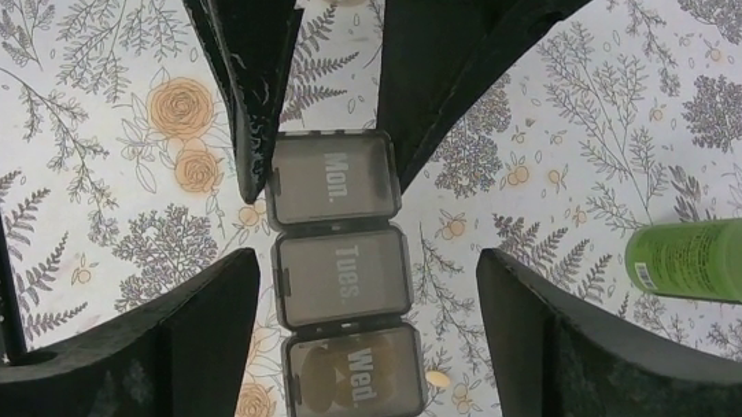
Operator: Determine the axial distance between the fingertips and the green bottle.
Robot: 72 millimeters
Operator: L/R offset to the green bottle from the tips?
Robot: 196 millimeters right
